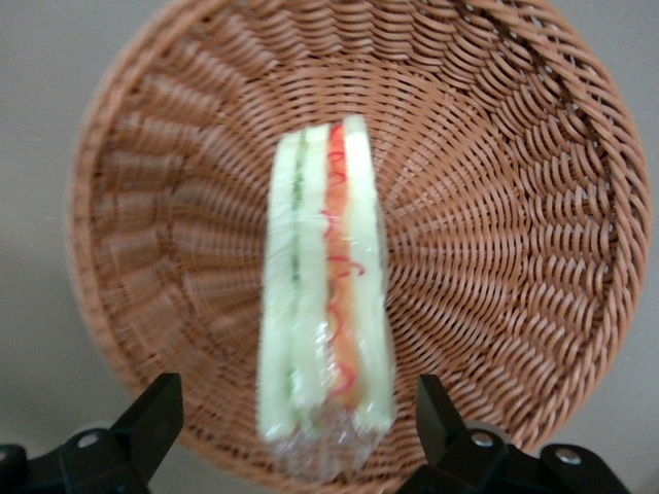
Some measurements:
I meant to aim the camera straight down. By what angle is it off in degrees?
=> 14 degrees
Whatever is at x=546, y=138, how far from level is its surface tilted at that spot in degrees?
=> 59 degrees
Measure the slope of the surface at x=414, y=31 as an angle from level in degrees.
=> 52 degrees
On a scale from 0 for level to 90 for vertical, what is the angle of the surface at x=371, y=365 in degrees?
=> 27 degrees
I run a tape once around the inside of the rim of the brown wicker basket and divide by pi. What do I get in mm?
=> 280 mm
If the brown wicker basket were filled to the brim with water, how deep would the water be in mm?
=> 43 mm
